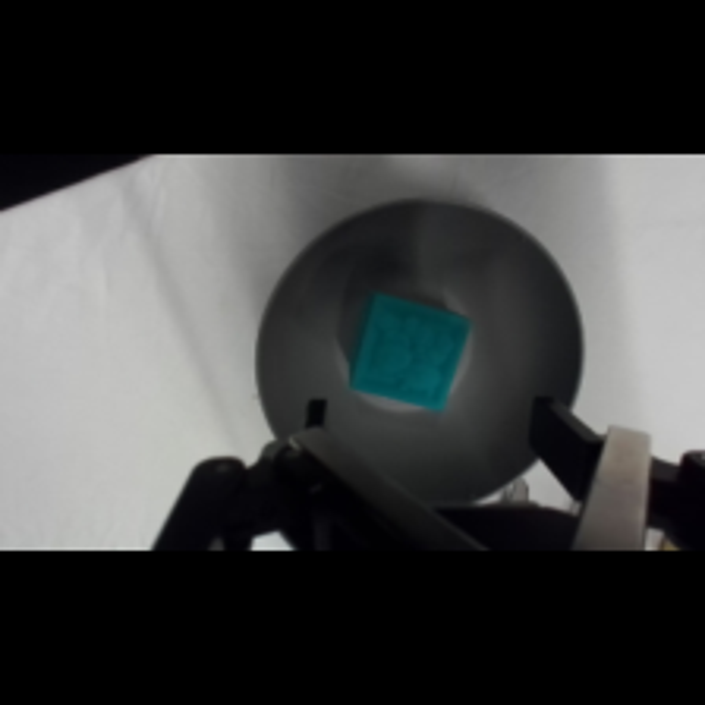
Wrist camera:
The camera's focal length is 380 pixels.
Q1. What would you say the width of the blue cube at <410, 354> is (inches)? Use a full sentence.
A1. For the blue cube at <410, 354>, the width is 2 inches.

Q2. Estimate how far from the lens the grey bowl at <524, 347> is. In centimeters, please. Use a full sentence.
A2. The grey bowl at <524, 347> sits 23 centimeters from the camera.

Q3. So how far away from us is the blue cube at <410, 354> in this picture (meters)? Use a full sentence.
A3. The blue cube at <410, 354> lies at roughly 0.22 meters from the camera.

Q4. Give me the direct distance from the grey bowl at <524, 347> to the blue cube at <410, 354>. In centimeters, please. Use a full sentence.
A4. The estimated distance from the blue cube at <410, 354> to the grey bowl at <524, 347> is 7 centimeters.

